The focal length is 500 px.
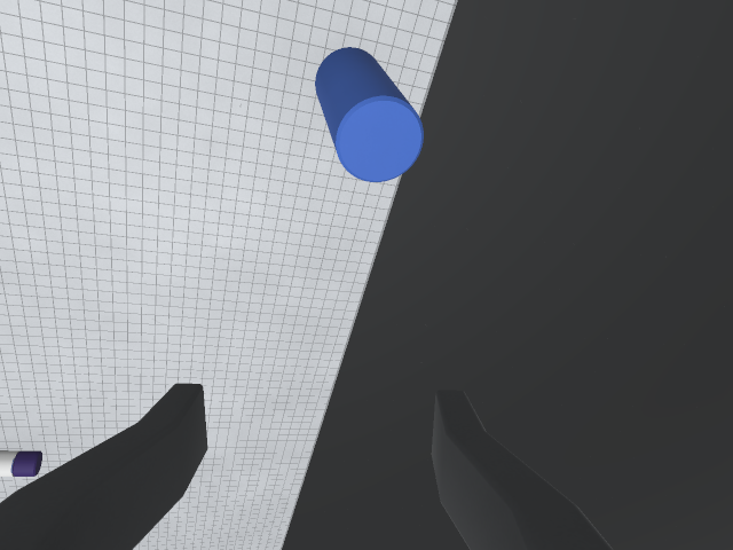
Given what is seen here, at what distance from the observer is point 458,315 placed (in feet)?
5.54

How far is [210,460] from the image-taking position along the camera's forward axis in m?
0.43

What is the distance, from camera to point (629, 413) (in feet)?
7.44

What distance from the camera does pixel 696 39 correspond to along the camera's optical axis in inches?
49.53

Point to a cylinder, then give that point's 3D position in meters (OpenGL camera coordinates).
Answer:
[368,116], at (0.001, 0.061, -0.191)

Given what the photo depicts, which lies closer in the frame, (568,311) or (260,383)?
(260,383)

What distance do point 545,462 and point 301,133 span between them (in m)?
2.50

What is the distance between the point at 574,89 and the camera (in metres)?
1.28

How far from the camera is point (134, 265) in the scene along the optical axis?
302 mm

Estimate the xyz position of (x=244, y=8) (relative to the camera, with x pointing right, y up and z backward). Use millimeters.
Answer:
(-57, 124, -232)

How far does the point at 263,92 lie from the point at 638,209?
158.5 cm

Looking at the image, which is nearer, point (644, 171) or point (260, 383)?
point (260, 383)

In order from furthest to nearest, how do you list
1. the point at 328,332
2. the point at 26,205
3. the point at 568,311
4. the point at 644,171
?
the point at 568,311, the point at 644,171, the point at 328,332, the point at 26,205

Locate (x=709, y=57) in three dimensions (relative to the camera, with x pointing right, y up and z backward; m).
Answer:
(0.890, 0.563, -1.294)

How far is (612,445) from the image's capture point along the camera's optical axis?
2.41m

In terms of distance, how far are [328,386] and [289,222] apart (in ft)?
0.51

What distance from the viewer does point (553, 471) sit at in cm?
246.3

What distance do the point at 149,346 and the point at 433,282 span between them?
1.29 meters
